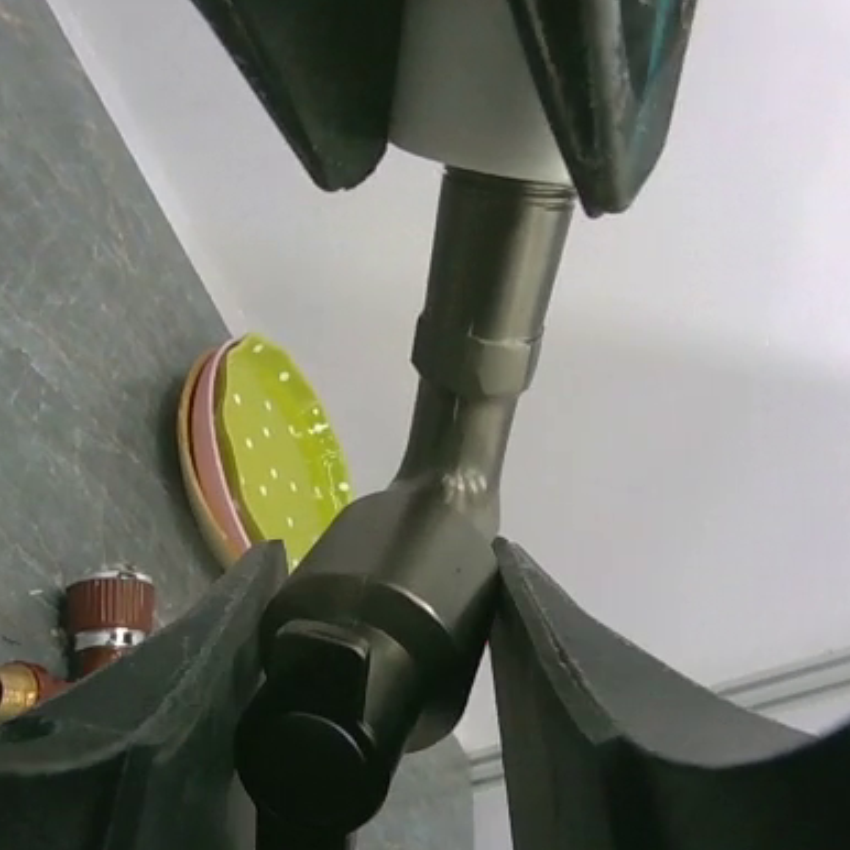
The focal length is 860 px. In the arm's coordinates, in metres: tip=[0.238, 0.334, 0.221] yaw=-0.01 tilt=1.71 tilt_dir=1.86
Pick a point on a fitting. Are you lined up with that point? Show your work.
Fitting: at (12, 688)
Where the gripper would land, going straight down: (385, 555)
Offset right in the image ≈ 0.066 m, after correcting for the viewing angle (in raw pixels, the point is left of the landing spot)
Offset up in the image ≈ 0.101 m, after correcting for the viewing angle (in raw pixels, the point is below the landing spot)
Image right, in the arm's axes = (cos(yaw), sin(yaw)) = (cos(-0.01), sin(-0.01)) = (1.000, -0.010)
Image up, in the arm's axes = (-sin(yaw), cos(yaw)) = (0.010, 1.000)
Move = offset right × image right + offset up × image up = 0.066 × (1.000, -0.010) + 0.101 × (0.010, 1.000) = (0.067, 0.100) m
Target = tip + move = (0.238, 0.334) + (0.067, 0.100) = (0.305, 0.434) m
Distance to move = √(0.067² + 0.100²) = 0.120 m
Lined up (within 0.02 m)? 0.120 ≥ 0.02, so no
